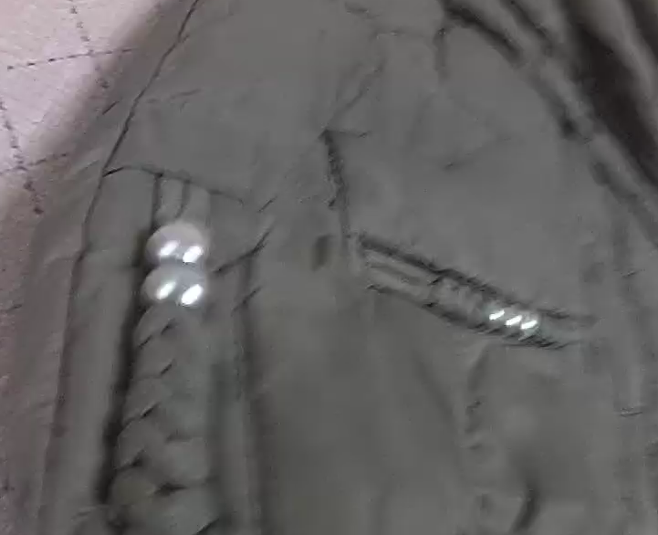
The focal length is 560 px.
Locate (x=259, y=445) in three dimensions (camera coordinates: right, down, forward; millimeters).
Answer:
(-13, 34, 104)

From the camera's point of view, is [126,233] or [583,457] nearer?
[126,233]

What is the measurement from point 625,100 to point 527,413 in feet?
0.76

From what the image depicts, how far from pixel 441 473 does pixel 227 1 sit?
0.488ft

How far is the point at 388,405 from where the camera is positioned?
13.5 cm

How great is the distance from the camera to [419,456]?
13.3 centimetres

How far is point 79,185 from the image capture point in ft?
0.35

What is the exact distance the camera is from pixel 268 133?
0.481ft

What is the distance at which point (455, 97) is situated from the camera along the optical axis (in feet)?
0.76

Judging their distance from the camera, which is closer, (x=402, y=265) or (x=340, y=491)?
(x=340, y=491)

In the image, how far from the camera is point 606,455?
19.9cm

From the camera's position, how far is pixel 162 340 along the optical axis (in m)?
0.10

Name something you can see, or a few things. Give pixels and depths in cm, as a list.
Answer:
- olive-grey padded jacket (368,306): 15.0 cm

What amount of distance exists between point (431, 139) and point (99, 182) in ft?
0.42

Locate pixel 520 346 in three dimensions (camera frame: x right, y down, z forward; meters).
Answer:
(0.068, 0.026, 0.190)

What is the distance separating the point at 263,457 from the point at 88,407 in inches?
1.38

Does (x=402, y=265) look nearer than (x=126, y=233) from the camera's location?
No

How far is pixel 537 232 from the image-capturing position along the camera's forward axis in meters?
0.23
